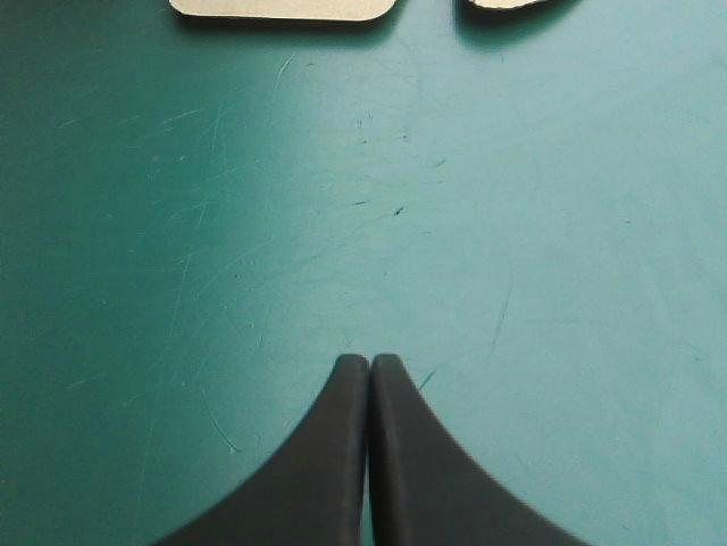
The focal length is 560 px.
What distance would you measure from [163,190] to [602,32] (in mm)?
239

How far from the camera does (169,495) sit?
0.212 m

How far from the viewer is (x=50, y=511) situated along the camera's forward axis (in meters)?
0.211

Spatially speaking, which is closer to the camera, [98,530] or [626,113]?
[98,530]

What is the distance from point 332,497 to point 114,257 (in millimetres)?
214

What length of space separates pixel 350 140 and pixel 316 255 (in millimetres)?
63

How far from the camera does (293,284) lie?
24.5 centimetres

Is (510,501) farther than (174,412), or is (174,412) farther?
(174,412)

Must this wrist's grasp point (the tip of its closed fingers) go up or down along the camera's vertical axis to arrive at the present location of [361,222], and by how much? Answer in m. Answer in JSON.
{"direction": "up", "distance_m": 0.043}

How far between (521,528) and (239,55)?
0.926ft

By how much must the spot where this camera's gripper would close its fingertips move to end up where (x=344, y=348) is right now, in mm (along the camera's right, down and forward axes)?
(-9, 10, 110)

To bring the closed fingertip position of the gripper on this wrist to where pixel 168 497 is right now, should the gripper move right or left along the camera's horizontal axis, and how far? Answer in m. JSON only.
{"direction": "left", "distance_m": 0.074}

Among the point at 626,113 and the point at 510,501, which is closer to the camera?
the point at 510,501

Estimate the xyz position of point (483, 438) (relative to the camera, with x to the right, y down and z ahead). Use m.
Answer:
(0.046, 0.074, 0.217)

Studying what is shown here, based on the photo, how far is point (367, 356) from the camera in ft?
0.758

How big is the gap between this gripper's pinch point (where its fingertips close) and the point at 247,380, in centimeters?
11.9

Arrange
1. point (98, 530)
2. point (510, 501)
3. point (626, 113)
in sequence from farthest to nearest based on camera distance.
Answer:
point (626, 113)
point (98, 530)
point (510, 501)

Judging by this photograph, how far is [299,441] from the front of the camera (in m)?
0.084

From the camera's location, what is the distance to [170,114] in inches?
11.16

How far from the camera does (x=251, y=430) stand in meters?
0.221

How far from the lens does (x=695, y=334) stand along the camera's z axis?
232mm

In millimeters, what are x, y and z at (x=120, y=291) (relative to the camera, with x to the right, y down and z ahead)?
(-105, 20, 246)

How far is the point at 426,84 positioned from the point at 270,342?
0.151 metres

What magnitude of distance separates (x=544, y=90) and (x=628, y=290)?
0.357ft

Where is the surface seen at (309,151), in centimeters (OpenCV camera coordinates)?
(-2.6, -4.6, 27.2)

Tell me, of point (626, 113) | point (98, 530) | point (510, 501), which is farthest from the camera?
point (626, 113)

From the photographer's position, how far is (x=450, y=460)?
0.080 metres
